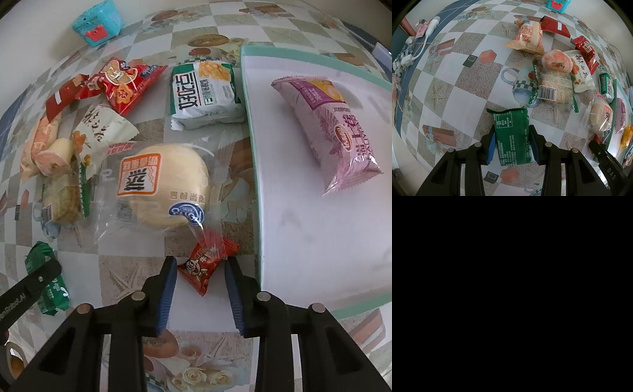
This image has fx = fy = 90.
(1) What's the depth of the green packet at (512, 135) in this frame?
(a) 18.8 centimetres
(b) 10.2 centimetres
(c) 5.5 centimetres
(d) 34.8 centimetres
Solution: b
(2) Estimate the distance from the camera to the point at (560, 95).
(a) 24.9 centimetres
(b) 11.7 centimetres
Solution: b
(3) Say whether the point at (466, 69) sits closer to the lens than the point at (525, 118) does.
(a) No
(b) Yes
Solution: a
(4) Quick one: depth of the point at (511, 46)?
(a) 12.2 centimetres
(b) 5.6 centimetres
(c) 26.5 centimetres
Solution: a
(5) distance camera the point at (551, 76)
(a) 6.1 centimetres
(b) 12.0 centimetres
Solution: b
